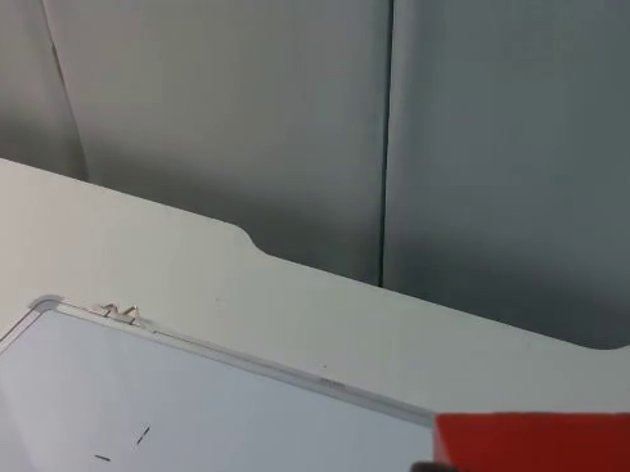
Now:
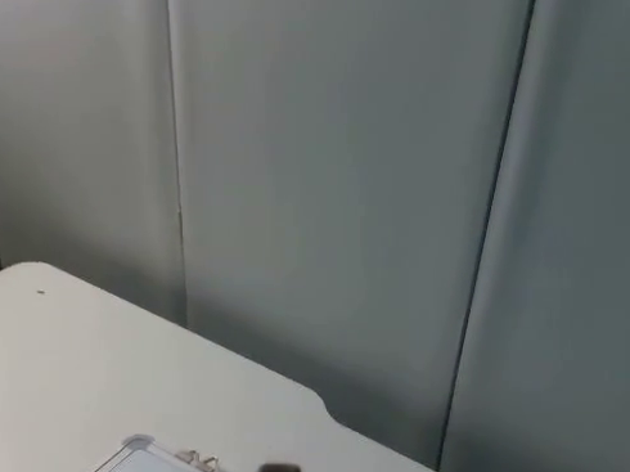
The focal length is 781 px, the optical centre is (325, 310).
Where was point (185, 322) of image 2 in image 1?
[88, 178]
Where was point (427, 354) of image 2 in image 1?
[350, 161]
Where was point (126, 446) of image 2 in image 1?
[33, 310]
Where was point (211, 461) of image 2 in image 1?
[131, 310]
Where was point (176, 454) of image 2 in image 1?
[91, 309]
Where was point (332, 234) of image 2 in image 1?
[223, 37]
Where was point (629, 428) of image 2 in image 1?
[573, 200]
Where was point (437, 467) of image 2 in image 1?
[380, 287]
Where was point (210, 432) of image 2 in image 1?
[126, 283]
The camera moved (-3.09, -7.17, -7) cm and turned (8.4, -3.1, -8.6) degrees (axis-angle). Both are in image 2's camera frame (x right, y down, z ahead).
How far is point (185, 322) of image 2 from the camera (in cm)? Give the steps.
Match in image 1: (88, 178)
Lens distortion: small
Without the rotation = (88, 178) rotated by (-8.4, 3.1, 8.6) degrees = (150, 265)
Disparity in y = 265 - 322 = -57 px
Pixels from centre = 265 - 310 = -45 px
Depth = (focal length · move down - pixels from centre · move ahead) / disparity = (781 · (-7.17) - (-45) · (-7)) / (-57) = (-5599.77 - 315) / (-57) = -5914.77 / (-57) = 103.8 cm
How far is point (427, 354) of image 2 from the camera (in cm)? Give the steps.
Match in image 1: (350, 161)
Lens distortion: small
Without the rotation = (350, 161) rotated by (-8.4, 3.1, 8.6) degrees = (405, 285)
Disparity in y = 285 - 354 = -69 px
Pixels from centre = 285 - 310 = -25 px
Depth = (focal length · move down - pixels from centre · move ahead) / disparity = (781 · (-7.17) - (-25) · (-7)) / (-69) = (-5599.77 - 175) / (-69) = -5774.77 / (-69) = 83.7 cm
